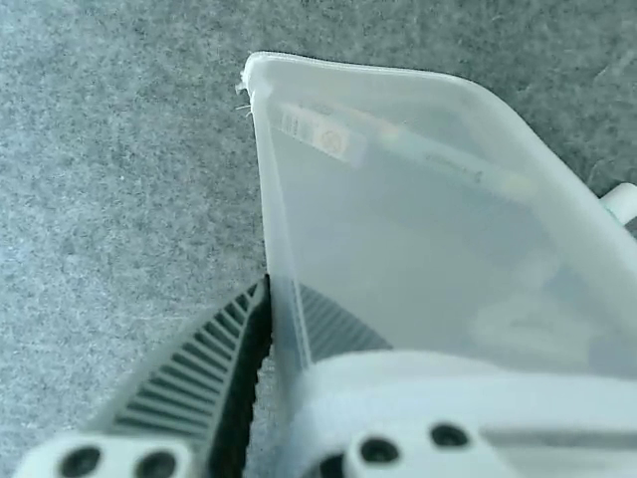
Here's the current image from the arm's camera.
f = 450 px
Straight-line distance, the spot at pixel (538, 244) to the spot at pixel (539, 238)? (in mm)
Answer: 3 millimetres
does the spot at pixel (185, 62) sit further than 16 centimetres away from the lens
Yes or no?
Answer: yes
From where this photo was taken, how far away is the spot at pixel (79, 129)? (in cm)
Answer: 25.4 centimetres
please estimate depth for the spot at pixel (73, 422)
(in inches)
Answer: 10.6 inches
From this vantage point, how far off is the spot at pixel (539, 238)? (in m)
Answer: 0.194 metres
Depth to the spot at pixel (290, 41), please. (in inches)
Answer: 10.3 inches
